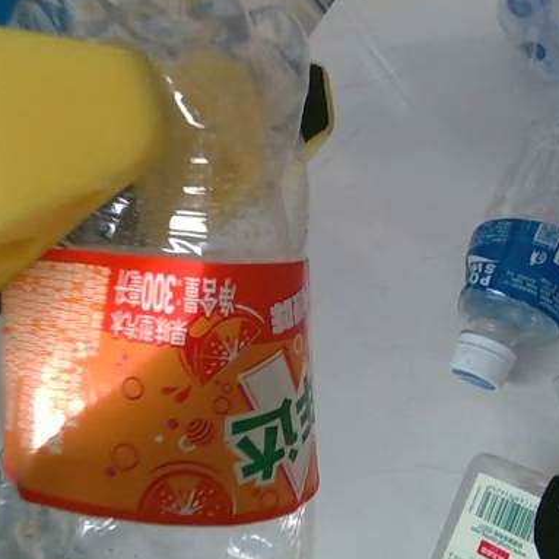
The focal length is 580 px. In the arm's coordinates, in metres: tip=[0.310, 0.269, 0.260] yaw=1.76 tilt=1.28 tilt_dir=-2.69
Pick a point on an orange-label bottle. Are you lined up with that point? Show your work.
Orange-label bottle: at (165, 381)
Spot straight below the gripper: (256, 497)
Error right in the image ~ 0.004 m
Error up in the image ~ 0.007 m
Image right, in the arm's axes = (cos(yaw), sin(yaw)) = (cos(1.76), sin(1.76)) = (-0.188, 0.982)
Image up, in the arm's axes = (-sin(yaw), cos(yaw)) = (-0.982, -0.188)
Move = error right * image right + error up * image up = 0.004 * (-0.188, 0.982) + 0.007 * (-0.982, -0.188) = (-0.008, 0.003) m
Goal = tip + move = (0.310, 0.269) + (-0.008, 0.003) = (0.302, 0.272) m
Distance to move = sqrt((-0.008)**2 + 0.003**2) = 0.009 m
Lined up (within 0.02 m)? 0.009 < 0.02, so yes
